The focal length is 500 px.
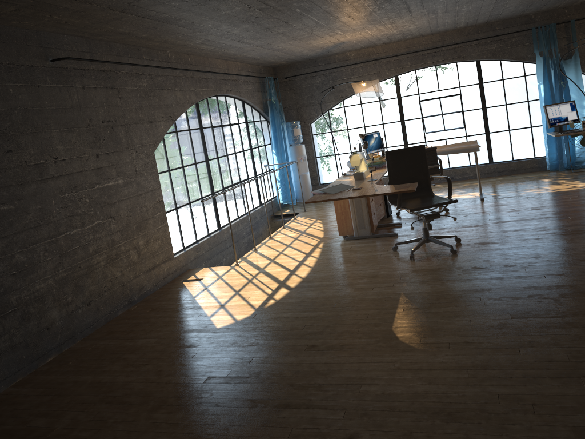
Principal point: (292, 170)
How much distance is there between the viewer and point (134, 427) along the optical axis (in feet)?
8.77

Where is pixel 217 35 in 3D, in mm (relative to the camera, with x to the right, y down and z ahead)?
(-820, -1470, 5502)

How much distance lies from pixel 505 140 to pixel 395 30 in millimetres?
12314

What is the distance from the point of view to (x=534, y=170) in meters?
8.30

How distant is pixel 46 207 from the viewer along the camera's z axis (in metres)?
3.93

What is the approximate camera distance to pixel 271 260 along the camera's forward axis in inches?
218

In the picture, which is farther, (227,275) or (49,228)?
(227,275)

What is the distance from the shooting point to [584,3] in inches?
305

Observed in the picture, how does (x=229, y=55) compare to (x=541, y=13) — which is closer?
(x=229, y=55)

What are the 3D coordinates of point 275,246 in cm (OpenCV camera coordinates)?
(-21, 93, 615)

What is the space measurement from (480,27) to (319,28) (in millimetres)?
3551

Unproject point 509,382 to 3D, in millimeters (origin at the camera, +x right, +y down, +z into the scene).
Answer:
(1082, 1056, 2510)

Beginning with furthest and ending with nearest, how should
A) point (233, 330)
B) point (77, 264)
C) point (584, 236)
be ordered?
point (584, 236) > point (77, 264) > point (233, 330)

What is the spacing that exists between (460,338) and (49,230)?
309 cm

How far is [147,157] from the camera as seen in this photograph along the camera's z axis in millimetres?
5281

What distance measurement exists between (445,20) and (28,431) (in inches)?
263

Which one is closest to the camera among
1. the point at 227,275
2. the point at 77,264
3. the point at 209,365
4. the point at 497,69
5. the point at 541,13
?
the point at 209,365

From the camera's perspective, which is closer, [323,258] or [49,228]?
[49,228]

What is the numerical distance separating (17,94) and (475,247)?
415 centimetres

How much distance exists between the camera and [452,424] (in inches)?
89.0

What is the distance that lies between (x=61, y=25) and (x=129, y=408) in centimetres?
292

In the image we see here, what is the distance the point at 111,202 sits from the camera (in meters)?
4.65

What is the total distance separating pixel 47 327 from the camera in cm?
379
